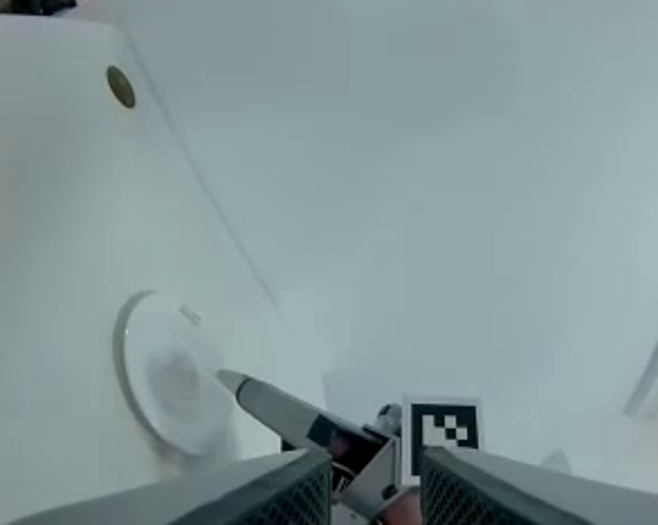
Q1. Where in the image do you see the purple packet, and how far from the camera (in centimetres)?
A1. I can't spot any purple packet.

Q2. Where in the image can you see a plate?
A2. (167, 369)

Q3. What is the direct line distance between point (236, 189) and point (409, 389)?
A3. They're about 77.8 centimeters apart.

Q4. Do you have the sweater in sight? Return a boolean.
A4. false

